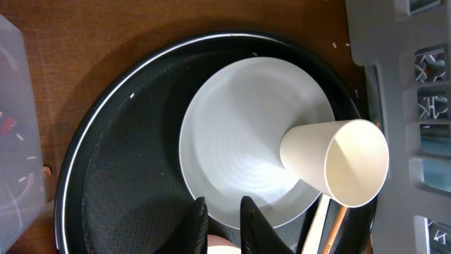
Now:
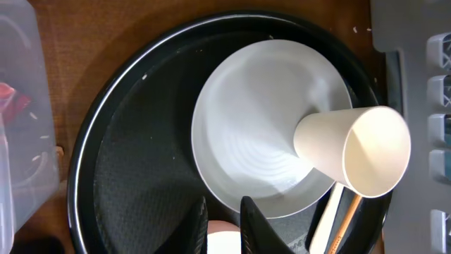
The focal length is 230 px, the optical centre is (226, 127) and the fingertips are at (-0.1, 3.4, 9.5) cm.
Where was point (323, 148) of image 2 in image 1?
[307, 159]
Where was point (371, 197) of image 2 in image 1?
[354, 206]
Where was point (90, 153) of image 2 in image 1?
[78, 172]
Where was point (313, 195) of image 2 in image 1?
[301, 205]
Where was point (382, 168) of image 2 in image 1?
[363, 178]
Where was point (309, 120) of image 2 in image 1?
[293, 132]
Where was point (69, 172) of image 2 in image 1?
[56, 192]
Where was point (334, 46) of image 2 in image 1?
[316, 61]
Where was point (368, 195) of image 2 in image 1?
[351, 205]
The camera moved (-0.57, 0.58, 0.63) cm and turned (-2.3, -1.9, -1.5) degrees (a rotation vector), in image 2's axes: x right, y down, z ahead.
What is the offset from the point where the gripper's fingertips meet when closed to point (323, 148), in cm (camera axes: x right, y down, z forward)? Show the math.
Match in image 1: (307, 159)
Lens distortion: small
With the camera's turn undone = (307, 159) rotated by (2.3, 1.9, 1.5) degrees = (314, 152)
Shift in x = 314 - 323 = -9 px, too small to triangulate
Depth by eye ≈ 20.2 cm
Right of the camera = (x - centre x) × depth / focal length = (323 - 226) × 20.2 / 230 = 8.5 cm
Down from the camera = (y - centre y) × depth / focal length = (148 - 127) × 20.2 / 230 = 1.8 cm
Offset = (right, down, depth) - fingertips = (8.5, 1.8, 20.2) - (-0.1, 3.4, 9.5) = (8.6, -1.6, 10.7) cm
If I closed now, would that point be between the fingertips? no
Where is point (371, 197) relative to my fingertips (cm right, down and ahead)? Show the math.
Match in image 1: (354, 206)
Lens distortion: small
With the camera's turn undone = (354, 206) rotated by (2.3, 1.9, 1.5) degrees = (360, 201)
Shift in x = 360 - 371 = -11 px
Pixels from centre = 360 - 226 = 134 px
Depth = (focal length × move right - pixels from centre × move ahead) / shift = (230 × (-0.57) - 134 × 0.63) / (-11) = (-131.1 - 84.42) / (-11) = -215.52 / (-11) = 19.6 cm
Right of the camera ≈ 12.6 cm
Down from the camera ≈ 6.0 cm
Offset = (right, down, depth) - fingertips = (12.6, 6.0, 19.6) - (-0.1, 3.4, 9.5) = (12.7, 2.6, 10.1) cm
If I closed now, would that point be between the fingertips? no
